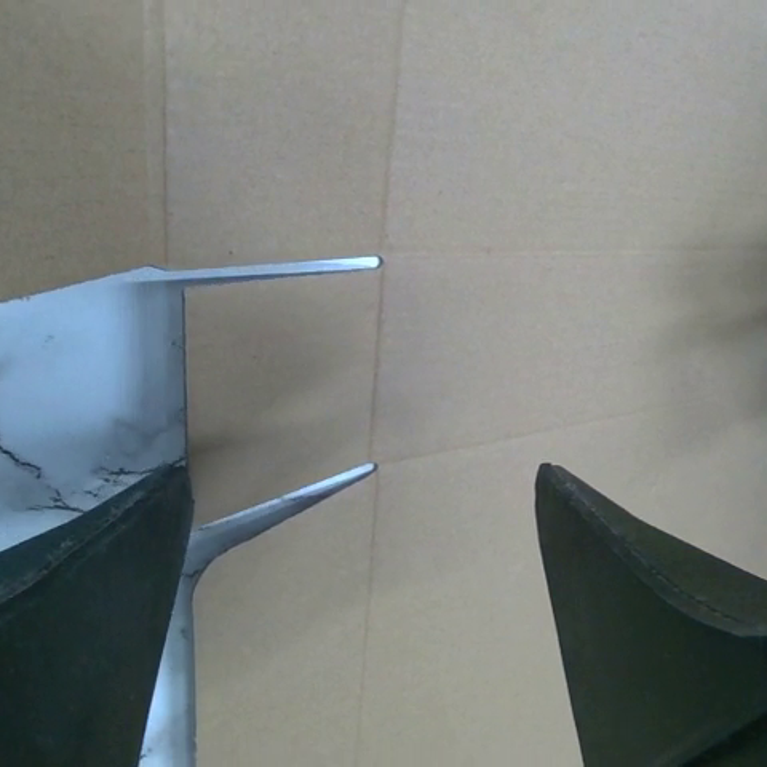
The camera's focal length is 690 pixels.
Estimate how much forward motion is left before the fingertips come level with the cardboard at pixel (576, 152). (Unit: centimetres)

10.4

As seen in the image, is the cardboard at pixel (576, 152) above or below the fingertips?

above

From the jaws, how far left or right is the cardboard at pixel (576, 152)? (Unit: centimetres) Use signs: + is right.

6.1

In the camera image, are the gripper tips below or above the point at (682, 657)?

above

